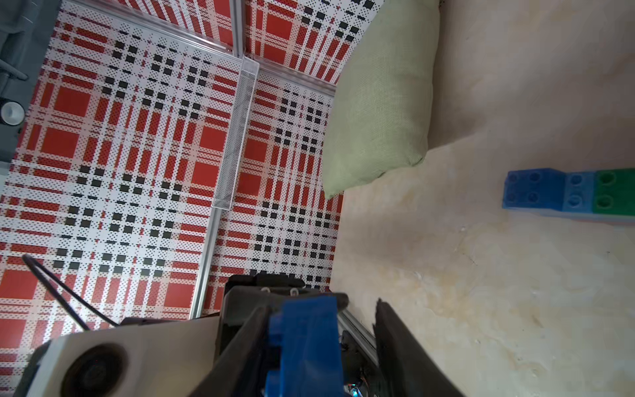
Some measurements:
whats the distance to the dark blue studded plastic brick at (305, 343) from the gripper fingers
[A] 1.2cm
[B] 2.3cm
[B]
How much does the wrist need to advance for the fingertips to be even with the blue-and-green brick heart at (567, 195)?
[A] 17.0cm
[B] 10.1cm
[B]
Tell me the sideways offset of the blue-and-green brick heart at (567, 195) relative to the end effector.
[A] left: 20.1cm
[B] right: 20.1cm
[B]
